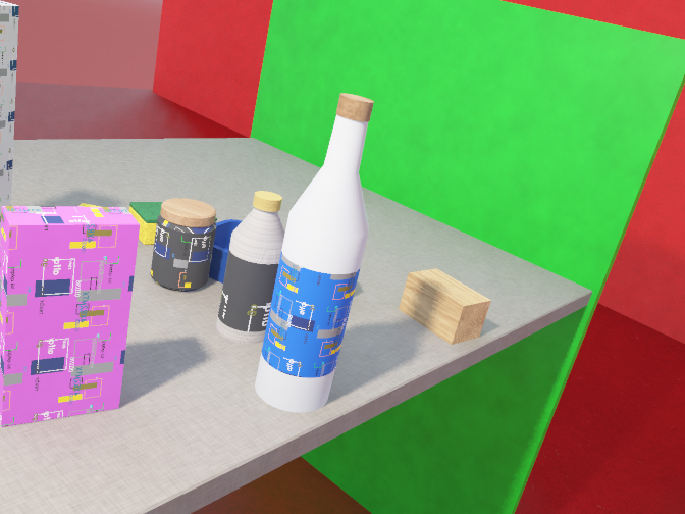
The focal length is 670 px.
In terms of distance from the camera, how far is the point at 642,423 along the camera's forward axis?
7.482ft

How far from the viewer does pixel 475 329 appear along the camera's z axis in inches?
34.64

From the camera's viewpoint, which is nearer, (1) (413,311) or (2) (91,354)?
(2) (91,354)

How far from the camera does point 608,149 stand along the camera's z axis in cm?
111.9

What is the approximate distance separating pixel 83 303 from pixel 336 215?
220 mm

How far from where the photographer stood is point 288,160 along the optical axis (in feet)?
5.086

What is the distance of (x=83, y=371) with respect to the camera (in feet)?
1.846

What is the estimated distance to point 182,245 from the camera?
0.801m

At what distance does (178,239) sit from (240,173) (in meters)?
0.584

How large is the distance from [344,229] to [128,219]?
17.9 cm

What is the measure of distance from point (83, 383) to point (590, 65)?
3.106ft

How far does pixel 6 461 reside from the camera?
513 mm

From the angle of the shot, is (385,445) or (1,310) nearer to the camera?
(1,310)

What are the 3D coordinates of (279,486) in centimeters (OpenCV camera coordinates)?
(-15.2, 55.7, 161.8)

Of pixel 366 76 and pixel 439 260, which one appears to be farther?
pixel 366 76

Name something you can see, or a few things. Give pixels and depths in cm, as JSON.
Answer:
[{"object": "box", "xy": [62, 310], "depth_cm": 53.0}, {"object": "jar", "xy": [183, 244], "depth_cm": 80.1}, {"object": "bottle", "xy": [252, 271], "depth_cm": 71.6}]

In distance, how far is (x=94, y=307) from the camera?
1.782 ft

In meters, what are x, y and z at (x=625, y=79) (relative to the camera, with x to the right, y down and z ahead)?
(0.464, -0.292, 1.086)
